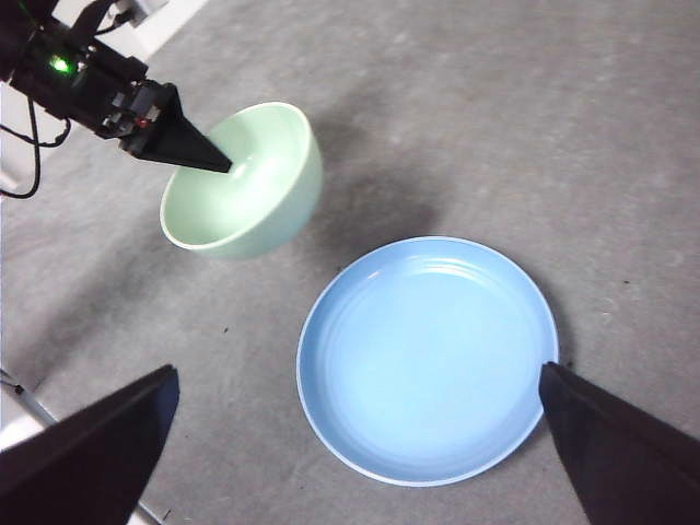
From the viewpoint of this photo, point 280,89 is 659 mm away.
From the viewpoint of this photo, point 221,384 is 439 mm away.
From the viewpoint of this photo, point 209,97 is 699 mm away.
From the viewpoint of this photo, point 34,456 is 80 mm away.
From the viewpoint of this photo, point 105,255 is 583 mm away.
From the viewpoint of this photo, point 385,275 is 437 mm away.
